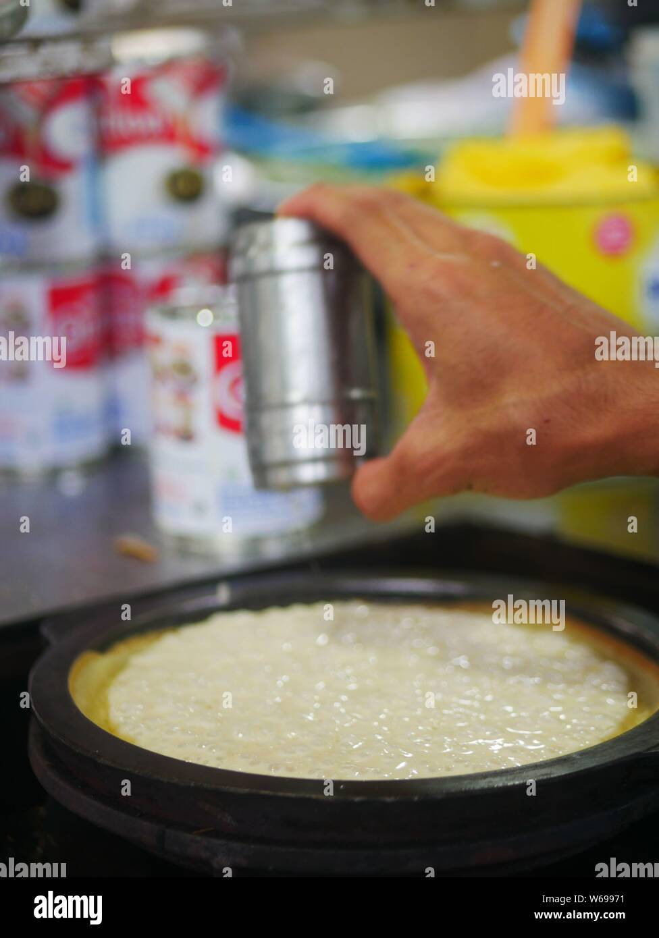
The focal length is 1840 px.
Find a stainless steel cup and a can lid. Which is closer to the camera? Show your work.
Stainless steel cup: at (304, 353), depth: about 71.6 cm
Can lid: at (172, 45), depth: about 94.0 cm
Depths: 71.6 < 94.0
Answer: stainless steel cup
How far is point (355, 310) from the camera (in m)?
0.73
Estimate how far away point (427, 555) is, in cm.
88.4
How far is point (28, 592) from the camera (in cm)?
81.3
